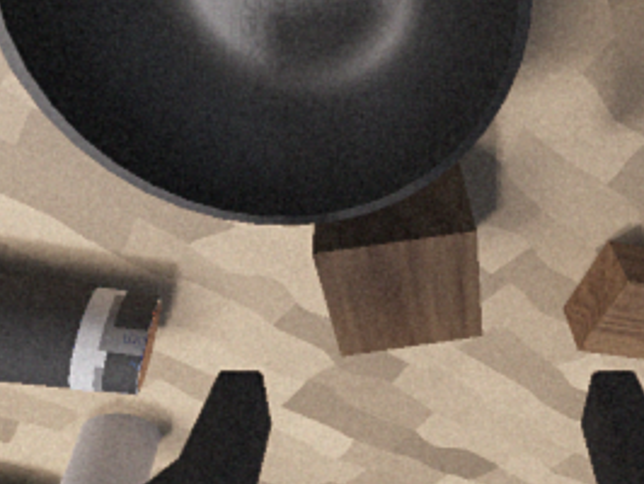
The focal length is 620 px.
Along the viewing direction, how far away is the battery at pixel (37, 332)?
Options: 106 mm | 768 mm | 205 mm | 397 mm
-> 205 mm
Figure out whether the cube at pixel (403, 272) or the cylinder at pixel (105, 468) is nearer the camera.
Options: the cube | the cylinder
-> the cube
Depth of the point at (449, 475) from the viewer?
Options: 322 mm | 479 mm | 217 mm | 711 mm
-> 322 mm
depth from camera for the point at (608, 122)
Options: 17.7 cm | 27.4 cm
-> 17.7 cm
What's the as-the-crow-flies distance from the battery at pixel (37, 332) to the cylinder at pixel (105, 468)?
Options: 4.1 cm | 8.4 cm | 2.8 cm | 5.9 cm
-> 8.4 cm
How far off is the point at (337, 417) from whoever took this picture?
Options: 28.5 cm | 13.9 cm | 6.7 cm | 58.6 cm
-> 28.5 cm
